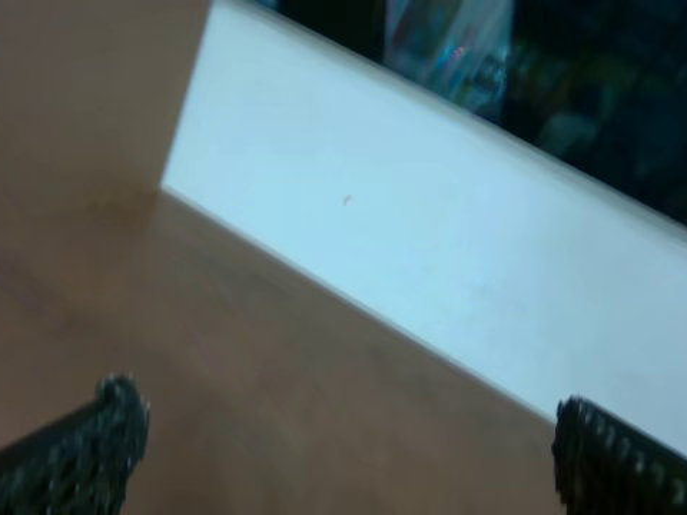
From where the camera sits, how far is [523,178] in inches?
28.25

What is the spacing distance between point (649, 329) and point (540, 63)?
46.0cm

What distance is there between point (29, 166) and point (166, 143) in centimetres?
27.3

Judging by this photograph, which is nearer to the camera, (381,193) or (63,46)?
(63,46)

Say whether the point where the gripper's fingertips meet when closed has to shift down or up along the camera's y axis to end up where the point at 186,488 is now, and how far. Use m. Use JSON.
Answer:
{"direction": "down", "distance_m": 0.187}

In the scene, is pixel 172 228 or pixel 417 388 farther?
pixel 172 228

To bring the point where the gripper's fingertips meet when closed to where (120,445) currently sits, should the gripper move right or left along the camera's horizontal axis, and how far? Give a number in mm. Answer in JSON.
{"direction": "left", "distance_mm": 45}

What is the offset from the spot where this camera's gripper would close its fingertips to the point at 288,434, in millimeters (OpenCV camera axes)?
(-65, 174, 453)

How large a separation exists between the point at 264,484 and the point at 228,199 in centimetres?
55.1

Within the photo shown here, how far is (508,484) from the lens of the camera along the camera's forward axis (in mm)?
631

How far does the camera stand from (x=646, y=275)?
2.311 ft

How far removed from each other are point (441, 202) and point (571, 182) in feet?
0.652

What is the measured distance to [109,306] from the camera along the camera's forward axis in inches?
23.67

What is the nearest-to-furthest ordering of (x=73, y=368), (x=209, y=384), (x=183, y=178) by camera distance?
(x=73, y=368)
(x=209, y=384)
(x=183, y=178)

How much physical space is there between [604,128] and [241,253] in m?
0.653

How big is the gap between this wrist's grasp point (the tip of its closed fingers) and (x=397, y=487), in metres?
0.517

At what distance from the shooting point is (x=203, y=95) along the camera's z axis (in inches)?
32.88

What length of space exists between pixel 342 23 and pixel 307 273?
1.445 ft

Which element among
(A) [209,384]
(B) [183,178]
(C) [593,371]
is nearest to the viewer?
(A) [209,384]

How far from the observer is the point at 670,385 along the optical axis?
74.2 cm

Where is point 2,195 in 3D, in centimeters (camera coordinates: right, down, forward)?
(-45.6, -8.3, 62.2)

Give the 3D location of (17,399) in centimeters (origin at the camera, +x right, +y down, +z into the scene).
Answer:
(-31.4, 13.7, 44.8)

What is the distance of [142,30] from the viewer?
66.8 centimetres

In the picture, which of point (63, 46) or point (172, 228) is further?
point (172, 228)

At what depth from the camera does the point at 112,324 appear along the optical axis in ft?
1.892

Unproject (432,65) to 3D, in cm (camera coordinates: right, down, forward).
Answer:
(14.5, -31.3, 75.2)

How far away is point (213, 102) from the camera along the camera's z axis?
0.834m
